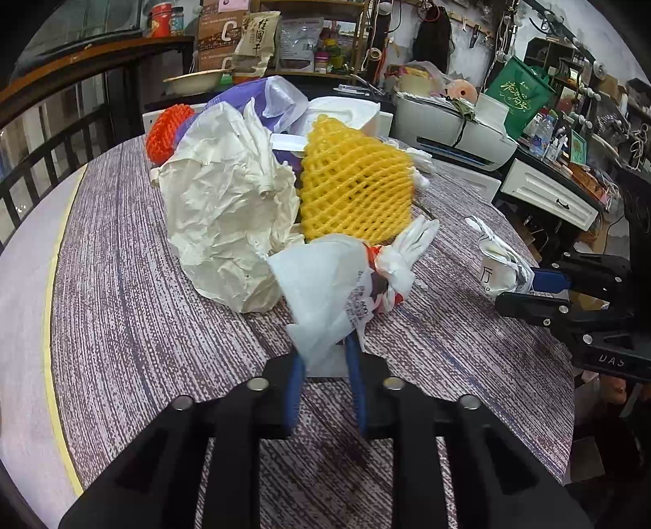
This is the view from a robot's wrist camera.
1. Which one is more distant from the lens: the point at column 273, row 106 or the point at column 398, row 65?
Probably the point at column 398, row 65.
2. How far from the camera would you say the point at column 362, row 165 is?
Maybe 14.5 centimetres.
3. how far away is the point at column 278, row 121 from the camera in this shot
The depth is 19.2 centimetres.
4. From the camera, how far is the point at column 258, row 99?
Somewhere near 18.3 centimetres.
5. How far apart are the point at column 362, row 165 and the point at column 398, row 65 in real space, point to point?
Approximately 95.0 centimetres.
